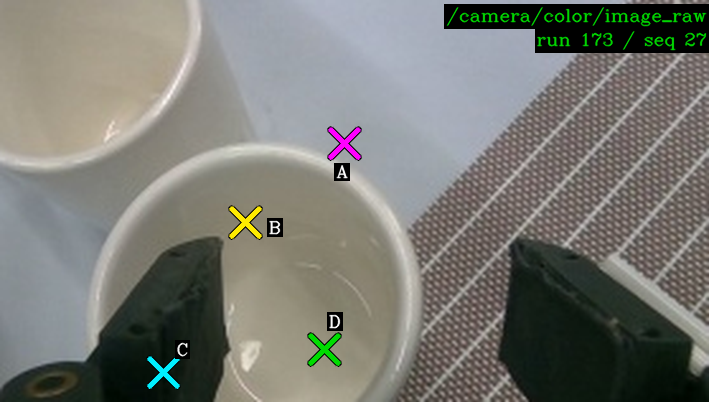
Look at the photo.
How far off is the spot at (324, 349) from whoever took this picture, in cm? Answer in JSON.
{"answer_cm": 16.3}

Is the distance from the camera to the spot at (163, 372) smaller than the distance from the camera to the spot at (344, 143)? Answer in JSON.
{"answer": true}

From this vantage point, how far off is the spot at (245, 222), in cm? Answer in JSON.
{"answer_cm": 13.2}

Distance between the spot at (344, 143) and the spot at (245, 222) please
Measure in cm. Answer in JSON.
{"answer_cm": 6.4}

